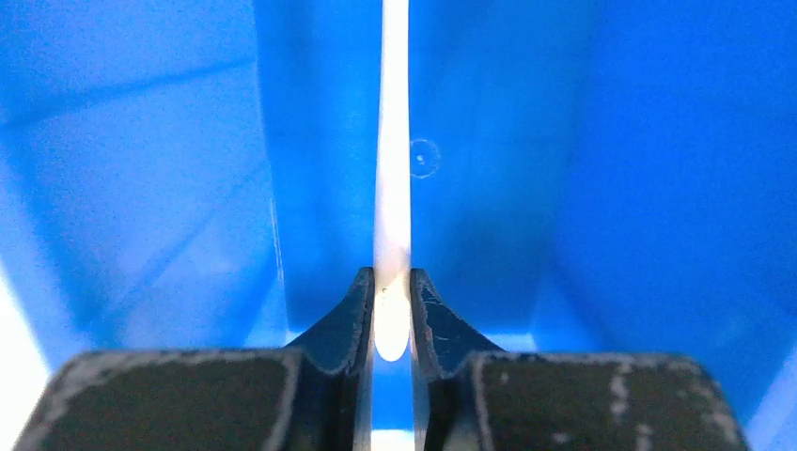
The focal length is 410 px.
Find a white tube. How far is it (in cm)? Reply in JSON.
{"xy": [391, 215], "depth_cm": 13.4}
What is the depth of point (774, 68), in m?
0.087
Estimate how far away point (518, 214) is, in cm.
19.0
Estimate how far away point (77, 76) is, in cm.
6.9
